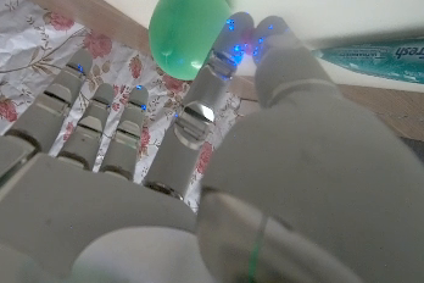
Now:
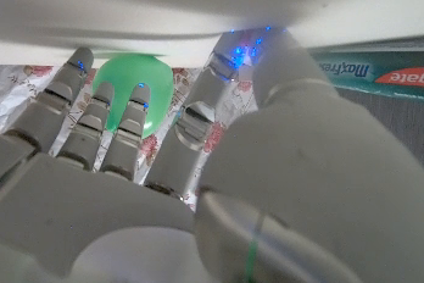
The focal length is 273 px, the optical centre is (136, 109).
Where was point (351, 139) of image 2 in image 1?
moved
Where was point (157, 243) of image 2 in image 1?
moved
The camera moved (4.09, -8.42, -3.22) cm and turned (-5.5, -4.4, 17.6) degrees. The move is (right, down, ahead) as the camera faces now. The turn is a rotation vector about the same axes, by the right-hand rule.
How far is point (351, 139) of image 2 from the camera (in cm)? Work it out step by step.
Same point in image 1: it moved, so can't triangulate
Depth ~ 5.4 cm
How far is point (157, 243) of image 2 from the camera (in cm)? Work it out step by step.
Same point in image 1: it moved, so can't triangulate
Depth ~ 6.0 cm
